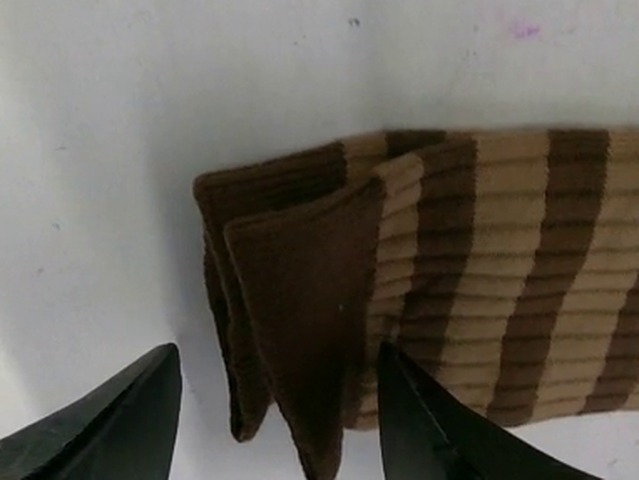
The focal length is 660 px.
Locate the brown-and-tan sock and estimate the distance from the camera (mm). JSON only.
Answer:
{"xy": [554, 275], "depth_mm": 136}

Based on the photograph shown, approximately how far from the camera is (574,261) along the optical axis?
0.135m

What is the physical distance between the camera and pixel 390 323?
0.467ft

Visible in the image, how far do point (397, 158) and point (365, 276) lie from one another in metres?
0.024

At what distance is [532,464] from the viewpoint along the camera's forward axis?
0.081 metres

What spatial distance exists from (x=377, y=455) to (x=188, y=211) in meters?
0.093

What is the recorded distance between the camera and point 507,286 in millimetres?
137

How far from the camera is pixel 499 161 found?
0.407 feet

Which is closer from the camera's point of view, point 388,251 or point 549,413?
point 388,251

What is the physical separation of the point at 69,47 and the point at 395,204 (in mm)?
64

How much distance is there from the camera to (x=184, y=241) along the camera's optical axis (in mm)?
138

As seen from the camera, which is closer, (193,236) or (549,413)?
(193,236)

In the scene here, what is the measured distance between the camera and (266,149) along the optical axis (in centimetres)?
12.7

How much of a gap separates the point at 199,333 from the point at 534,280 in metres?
0.076

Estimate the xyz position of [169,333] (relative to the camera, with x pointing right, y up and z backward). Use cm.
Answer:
(-3.5, -2.2, -15.3)

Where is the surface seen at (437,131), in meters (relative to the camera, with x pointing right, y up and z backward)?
(0.022, 0.020, -0.126)

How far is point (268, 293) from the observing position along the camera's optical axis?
0.382ft
